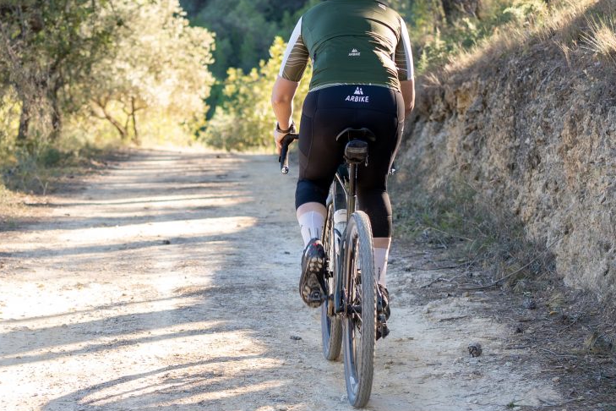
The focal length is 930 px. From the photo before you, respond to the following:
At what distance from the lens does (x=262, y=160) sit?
24.0 meters

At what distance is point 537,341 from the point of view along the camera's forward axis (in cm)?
597

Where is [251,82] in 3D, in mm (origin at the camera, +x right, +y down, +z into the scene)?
(-3337, -7253, 54489)

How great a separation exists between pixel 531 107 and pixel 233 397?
4.65 meters

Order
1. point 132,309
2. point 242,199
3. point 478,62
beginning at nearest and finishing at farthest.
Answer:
point 132,309, point 478,62, point 242,199

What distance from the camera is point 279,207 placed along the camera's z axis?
12.9 meters

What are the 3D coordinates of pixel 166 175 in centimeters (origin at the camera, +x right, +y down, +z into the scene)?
(-284, -61, 1873)

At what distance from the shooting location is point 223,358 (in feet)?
19.1

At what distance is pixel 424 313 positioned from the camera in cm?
697

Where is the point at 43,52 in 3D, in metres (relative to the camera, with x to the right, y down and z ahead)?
(-5.45, -3.17, 19.11)

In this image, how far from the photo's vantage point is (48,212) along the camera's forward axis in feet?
40.9

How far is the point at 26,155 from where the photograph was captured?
1760 centimetres

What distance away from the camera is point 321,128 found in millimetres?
5009

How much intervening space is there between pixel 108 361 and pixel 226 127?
4651 centimetres

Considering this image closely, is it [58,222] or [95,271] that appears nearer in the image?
[95,271]

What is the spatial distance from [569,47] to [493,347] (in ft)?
11.5

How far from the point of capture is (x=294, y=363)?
5734 mm

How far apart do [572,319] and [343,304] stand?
78.3 inches

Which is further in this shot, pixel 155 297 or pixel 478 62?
pixel 478 62

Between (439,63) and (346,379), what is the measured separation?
819cm

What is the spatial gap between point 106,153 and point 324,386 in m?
20.0

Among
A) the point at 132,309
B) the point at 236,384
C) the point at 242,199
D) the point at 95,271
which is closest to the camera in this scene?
the point at 236,384
